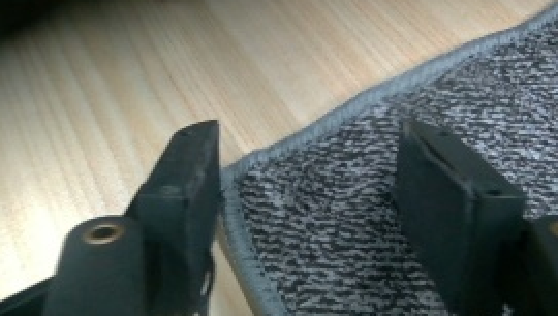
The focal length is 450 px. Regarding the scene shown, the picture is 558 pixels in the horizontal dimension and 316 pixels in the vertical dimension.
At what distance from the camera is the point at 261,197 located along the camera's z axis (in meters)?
0.114

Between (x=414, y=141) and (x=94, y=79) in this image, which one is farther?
(x=94, y=79)

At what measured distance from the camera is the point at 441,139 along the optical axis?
8.7cm

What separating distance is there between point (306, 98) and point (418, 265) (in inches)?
2.07

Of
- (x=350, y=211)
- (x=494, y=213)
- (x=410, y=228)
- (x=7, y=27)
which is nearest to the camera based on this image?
(x=494, y=213)

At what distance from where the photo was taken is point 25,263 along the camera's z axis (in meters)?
0.107

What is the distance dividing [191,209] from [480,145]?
8.6 cm

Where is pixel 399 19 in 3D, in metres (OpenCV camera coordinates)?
(0.038, -0.043, 0.138)

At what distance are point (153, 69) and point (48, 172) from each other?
0.131ft

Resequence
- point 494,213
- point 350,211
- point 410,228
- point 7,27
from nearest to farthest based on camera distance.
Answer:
point 494,213
point 410,228
point 350,211
point 7,27

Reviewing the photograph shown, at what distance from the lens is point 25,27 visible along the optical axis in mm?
134

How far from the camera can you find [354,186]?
116 millimetres

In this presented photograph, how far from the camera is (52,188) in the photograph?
0.376 feet

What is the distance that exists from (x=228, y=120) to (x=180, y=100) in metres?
0.015

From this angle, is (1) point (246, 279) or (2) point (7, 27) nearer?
(1) point (246, 279)

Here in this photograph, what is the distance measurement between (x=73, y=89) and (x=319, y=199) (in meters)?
0.076

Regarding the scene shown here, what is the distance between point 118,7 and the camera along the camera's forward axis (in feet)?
0.451

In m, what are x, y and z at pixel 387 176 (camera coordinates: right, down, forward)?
(0.028, 0.005, 0.117)

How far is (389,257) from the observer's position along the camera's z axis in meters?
0.109

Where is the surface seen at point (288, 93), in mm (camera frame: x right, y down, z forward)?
(3, -18, 127)

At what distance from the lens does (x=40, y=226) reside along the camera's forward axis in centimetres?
11.1

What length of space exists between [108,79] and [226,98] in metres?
0.035
